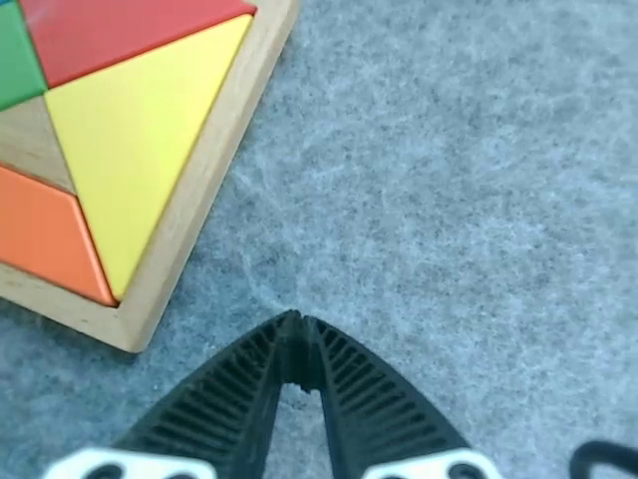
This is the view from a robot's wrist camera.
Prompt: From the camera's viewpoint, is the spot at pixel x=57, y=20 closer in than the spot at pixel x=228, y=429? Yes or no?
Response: No

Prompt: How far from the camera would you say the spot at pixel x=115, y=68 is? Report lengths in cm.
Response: 13.7 centimeters

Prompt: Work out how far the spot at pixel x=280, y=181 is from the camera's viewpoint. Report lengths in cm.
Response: 14.2 centimeters

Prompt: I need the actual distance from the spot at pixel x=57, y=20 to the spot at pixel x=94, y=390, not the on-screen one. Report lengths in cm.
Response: 11.4 centimeters

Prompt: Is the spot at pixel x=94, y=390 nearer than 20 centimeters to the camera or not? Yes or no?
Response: Yes

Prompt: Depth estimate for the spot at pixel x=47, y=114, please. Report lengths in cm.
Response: 13.5 centimeters

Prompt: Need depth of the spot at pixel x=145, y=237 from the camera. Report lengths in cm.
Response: 13.0 centimeters

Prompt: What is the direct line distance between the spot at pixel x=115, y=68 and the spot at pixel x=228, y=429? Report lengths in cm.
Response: 11.2 centimeters

